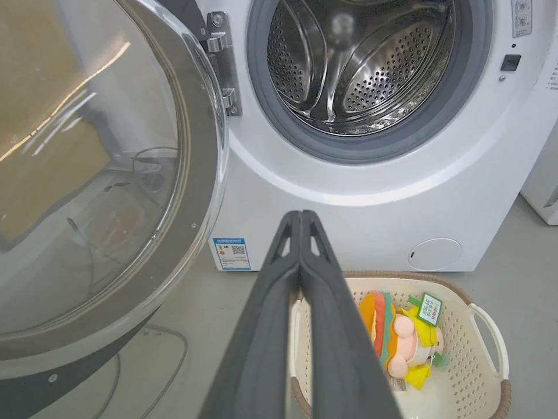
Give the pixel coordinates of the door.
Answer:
(193, 174)

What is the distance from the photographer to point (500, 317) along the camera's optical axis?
0.565 meters

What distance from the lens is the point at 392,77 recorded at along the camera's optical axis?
2.270ft

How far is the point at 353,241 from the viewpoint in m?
0.593

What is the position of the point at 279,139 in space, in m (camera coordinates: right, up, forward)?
(-0.001, 0.119, 0.483)

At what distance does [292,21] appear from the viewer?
2.154 feet

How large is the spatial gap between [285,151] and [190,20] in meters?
0.234

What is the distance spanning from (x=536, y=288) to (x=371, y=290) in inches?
17.54

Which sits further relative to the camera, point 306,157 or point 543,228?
point 543,228

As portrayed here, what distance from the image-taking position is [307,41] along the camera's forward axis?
694 millimetres

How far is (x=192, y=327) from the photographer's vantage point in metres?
0.639

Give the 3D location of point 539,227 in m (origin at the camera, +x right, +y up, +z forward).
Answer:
(0.758, -0.055, 0.741)

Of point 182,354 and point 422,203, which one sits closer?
point 422,203

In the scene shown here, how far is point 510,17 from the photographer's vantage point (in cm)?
32.5

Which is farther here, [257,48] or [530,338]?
[530,338]

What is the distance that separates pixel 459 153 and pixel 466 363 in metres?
0.345

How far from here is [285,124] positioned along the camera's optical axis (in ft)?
1.523

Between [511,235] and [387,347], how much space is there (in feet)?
1.874
